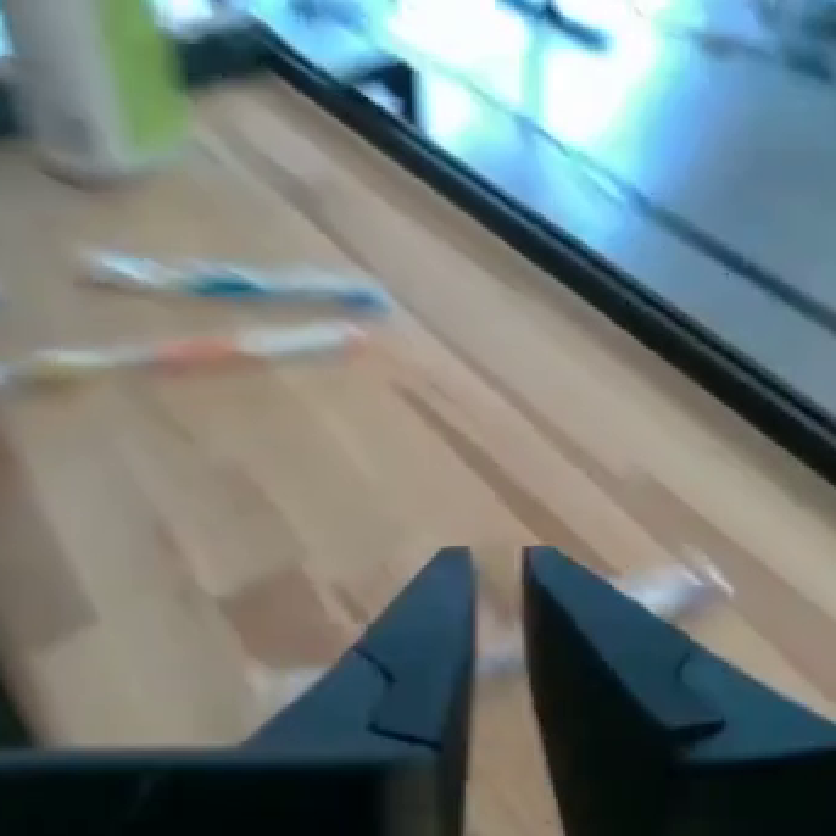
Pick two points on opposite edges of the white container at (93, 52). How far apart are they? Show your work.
True size ~ 10.7 cm
Edges: (16, 97), (178, 73)
Size in the image = sqrt((178 - 16)**2 + (97 - 73)**2) = 164 px
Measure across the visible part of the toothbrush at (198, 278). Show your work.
True size ~ 18.9 cm
Edges: (87, 269), (388, 295)
Size in the image = sqrt((388 - 87)**2 + (295 - 269)**2) = 302 px
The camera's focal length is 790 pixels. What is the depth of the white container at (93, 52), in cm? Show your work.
Depth = focal length * true size / size in the image = 790 * 10.7 / 164 = 51.5 cm
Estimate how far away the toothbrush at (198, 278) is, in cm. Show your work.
Depth = focal length * true size / size in the image = 790 * 18.9 / 302 = 49.4 cm
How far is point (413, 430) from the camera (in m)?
0.403
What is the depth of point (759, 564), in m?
0.352
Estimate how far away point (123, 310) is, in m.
0.463
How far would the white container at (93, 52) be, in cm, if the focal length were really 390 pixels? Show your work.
Depth = focal length * true size / size in the image = 390 * 10.7 / 164 = 25.4 cm
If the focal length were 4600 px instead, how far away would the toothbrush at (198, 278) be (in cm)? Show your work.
Depth = focal length * true size / size in the image = 4600 * 18.9 / 302 = 287.9 cm
